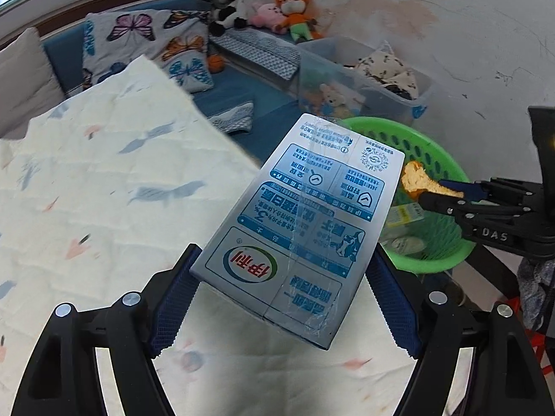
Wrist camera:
Question: How wide does the hand have to open to take the blue-and-white carton?
[1] 6.2 centimetres [2] 2.9 centimetres
Answer: [1]

